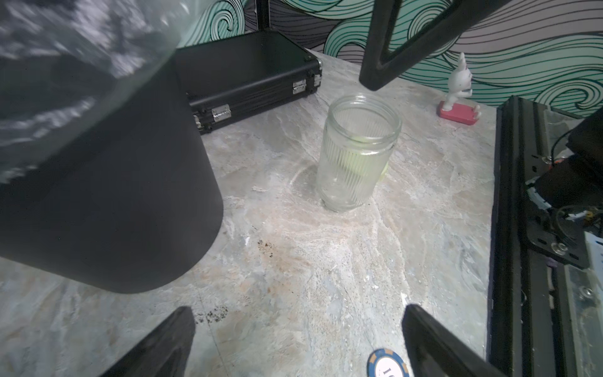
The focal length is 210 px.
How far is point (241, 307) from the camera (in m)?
0.238
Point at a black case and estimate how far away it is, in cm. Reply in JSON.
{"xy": [248, 81], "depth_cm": 39.2}
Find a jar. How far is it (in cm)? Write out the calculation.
Pixel: (355, 154)
Edges: (321, 144), (387, 162)
Size in the image = √((387 - 321)² + (162 - 144)²) = 68 px
Physical size ≈ 7.9 cm
Distance = focal length · physical size / size in the image = 210 · 7.9 / 68 = 24.4 cm
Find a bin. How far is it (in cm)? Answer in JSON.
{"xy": [113, 195], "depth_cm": 14.0}
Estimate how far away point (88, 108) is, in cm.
8.5
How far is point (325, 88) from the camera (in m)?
0.499
